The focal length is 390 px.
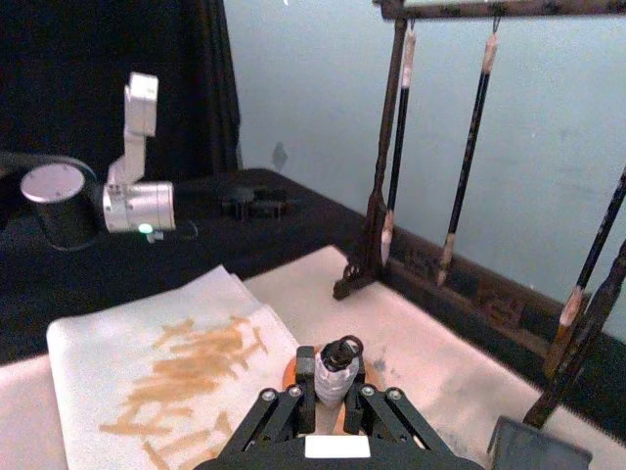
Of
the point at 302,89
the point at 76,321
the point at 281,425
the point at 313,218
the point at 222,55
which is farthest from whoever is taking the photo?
the point at 222,55

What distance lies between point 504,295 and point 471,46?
1.085ft

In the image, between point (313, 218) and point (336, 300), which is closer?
point (336, 300)

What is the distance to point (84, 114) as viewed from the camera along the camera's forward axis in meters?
0.841

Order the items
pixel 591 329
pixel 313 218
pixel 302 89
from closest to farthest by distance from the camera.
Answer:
pixel 591 329 < pixel 313 218 < pixel 302 89

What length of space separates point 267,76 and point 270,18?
0.404ft

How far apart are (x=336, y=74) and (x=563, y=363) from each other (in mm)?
590

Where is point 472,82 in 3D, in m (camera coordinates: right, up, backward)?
(0.218, 0.205, -0.514)

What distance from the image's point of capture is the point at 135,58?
0.878 metres

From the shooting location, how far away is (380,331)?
0.467 m

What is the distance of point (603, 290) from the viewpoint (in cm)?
30.6

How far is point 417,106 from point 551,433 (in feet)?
1.500

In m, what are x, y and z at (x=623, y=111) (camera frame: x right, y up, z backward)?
(0.325, 0.129, -0.397)

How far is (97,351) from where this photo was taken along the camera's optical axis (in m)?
0.424

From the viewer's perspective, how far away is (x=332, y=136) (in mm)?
779

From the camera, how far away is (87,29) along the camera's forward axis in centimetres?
79.5

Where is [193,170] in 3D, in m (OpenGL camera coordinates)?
(-0.327, 0.180, -1.073)

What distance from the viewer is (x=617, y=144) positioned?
0.408m

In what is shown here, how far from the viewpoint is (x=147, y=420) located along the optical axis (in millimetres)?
354

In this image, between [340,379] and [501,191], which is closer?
[340,379]

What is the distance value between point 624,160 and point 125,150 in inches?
20.42

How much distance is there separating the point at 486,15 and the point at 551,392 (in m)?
0.329

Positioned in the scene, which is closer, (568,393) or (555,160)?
(568,393)
